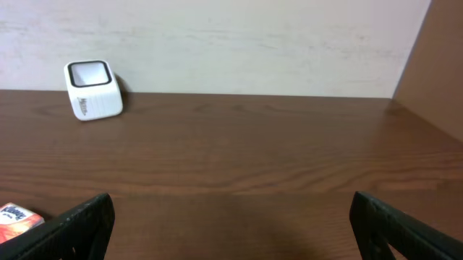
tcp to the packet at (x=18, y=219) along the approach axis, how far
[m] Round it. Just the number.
0.10
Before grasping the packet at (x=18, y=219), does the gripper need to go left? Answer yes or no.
Yes
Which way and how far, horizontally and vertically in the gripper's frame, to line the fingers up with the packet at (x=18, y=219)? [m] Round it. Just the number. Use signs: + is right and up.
-0.21, -0.11
